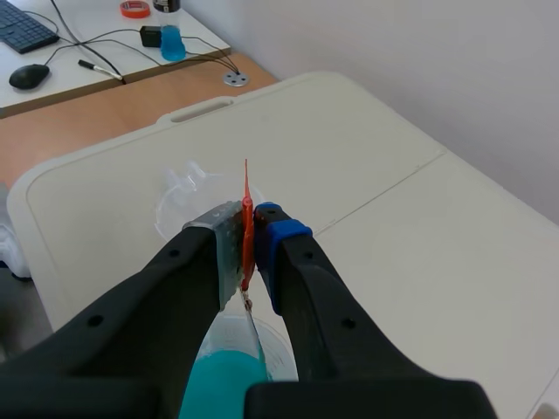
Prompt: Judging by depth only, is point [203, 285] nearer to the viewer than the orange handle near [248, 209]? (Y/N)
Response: Y

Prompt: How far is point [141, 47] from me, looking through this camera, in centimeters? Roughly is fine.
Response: 102 cm

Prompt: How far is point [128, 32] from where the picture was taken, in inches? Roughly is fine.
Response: 42 in

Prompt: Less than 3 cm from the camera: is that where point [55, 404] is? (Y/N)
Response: N

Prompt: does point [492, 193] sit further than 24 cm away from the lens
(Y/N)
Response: Y

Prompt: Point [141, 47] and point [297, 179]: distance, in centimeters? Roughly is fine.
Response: 85 cm

